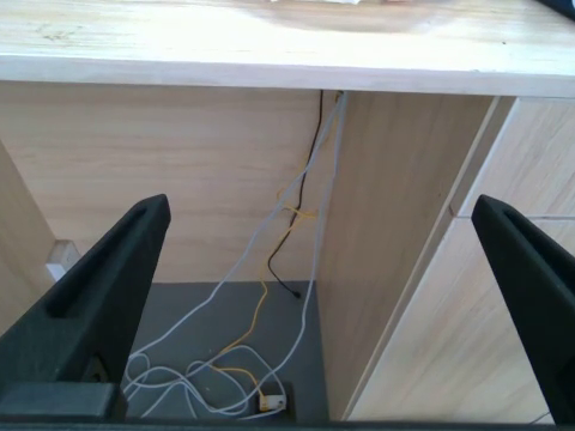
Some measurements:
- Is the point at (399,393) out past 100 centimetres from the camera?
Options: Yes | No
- No
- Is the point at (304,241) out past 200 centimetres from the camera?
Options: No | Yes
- No
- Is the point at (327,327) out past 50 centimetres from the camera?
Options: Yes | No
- Yes
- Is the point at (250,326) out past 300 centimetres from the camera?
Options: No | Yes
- No
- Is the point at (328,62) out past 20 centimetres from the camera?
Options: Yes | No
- Yes
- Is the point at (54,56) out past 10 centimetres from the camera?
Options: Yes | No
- Yes
